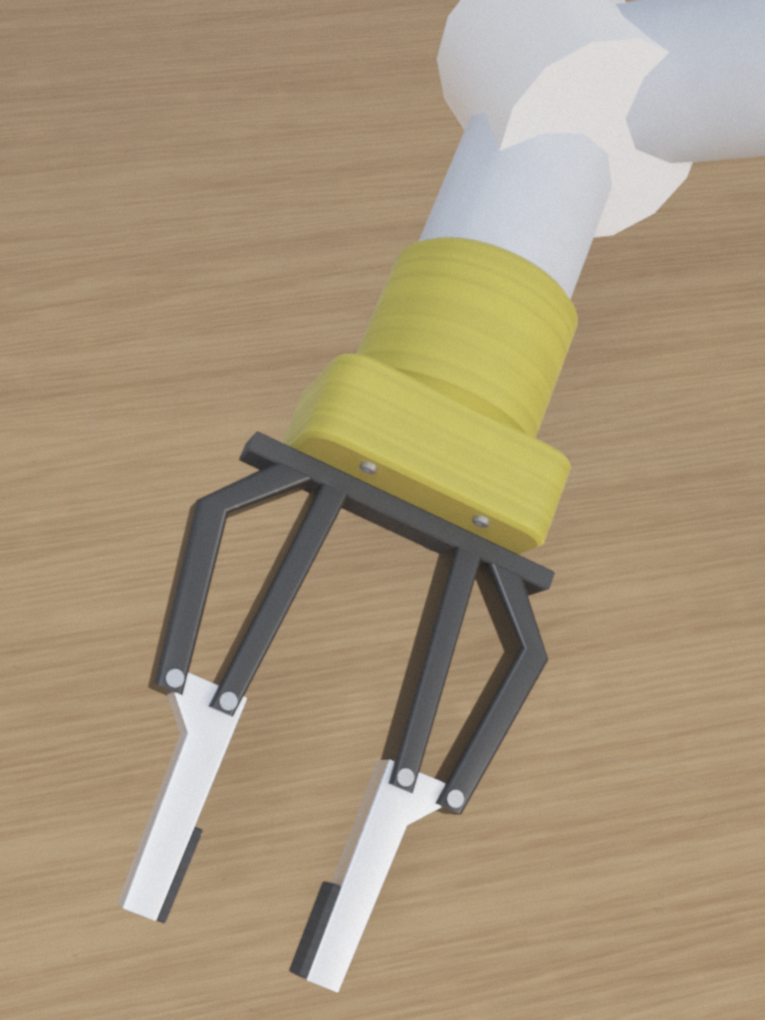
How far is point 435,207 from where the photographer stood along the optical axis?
1.379 feet

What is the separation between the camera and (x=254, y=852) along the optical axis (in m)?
0.501

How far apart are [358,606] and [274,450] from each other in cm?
21.8

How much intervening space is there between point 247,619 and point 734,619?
0.276m

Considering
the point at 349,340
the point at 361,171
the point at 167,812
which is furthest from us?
the point at 361,171

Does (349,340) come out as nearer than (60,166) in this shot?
Yes

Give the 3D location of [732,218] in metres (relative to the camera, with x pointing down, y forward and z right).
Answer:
(-0.173, 0.848, 0.207)

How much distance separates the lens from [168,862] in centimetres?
35.9

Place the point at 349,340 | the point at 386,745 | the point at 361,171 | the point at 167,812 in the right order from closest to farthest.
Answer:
the point at 167,812
the point at 386,745
the point at 349,340
the point at 361,171

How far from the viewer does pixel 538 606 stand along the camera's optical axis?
0.596 meters

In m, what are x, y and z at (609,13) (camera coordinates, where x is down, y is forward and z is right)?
(-0.143, 0.412, 0.065)

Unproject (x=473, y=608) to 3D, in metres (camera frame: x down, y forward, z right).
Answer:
(0.041, 0.595, 0.038)

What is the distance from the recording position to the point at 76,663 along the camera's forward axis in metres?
0.569

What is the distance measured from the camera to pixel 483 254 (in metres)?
0.394

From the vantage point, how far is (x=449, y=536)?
1.300 ft

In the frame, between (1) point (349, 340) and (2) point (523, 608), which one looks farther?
(1) point (349, 340)

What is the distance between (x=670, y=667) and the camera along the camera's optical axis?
570mm

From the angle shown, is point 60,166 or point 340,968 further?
point 60,166

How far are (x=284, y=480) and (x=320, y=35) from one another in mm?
750

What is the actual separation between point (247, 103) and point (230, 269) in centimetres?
21.5

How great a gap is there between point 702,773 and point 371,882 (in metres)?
0.198

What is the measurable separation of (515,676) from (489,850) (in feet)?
0.431

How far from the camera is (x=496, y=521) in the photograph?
382 millimetres
